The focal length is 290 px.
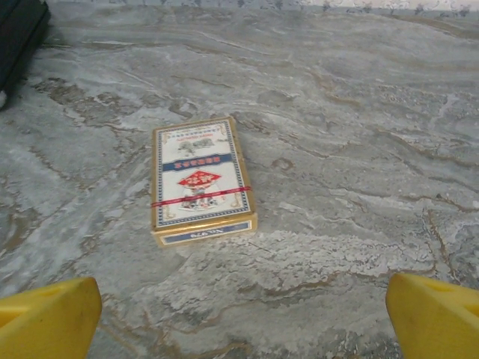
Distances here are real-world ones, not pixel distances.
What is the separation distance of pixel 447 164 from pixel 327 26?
221 mm

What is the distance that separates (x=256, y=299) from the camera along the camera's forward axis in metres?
0.152

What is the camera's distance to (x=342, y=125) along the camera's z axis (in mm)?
232

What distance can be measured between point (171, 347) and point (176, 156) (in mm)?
111

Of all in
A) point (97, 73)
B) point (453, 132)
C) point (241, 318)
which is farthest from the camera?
point (97, 73)

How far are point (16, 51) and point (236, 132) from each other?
0.783 ft

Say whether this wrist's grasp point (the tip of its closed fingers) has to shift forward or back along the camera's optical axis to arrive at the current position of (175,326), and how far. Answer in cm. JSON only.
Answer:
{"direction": "forward", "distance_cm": 5.2}

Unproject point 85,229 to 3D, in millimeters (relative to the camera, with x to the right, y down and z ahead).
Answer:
(-97, 31, 182)

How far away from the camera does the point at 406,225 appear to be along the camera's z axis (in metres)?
0.175

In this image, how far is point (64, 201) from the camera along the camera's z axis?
19.6cm

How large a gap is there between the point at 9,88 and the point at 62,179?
152mm

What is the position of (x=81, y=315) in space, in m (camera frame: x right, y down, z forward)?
(-0.047, 0.040, 0.085)

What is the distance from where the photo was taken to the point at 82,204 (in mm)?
194

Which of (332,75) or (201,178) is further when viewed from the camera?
(332,75)

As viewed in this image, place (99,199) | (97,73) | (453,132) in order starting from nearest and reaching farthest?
(99,199), (453,132), (97,73)

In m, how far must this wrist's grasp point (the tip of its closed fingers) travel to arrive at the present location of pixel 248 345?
0.063

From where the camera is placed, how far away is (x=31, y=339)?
66 mm

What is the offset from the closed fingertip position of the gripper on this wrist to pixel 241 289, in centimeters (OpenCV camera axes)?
(-0.1, 2.3, 6.2)

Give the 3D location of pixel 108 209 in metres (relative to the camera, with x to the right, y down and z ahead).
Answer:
(-0.086, 0.020, 0.191)

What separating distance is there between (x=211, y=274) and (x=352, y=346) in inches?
3.05

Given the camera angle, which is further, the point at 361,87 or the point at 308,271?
the point at 361,87

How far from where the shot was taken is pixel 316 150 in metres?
0.216

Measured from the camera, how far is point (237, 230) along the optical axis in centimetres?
17.3

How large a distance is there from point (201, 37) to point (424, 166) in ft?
0.881

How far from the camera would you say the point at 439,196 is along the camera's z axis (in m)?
0.186

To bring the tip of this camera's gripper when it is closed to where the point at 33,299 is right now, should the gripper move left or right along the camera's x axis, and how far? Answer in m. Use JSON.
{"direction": "left", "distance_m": 0.056}
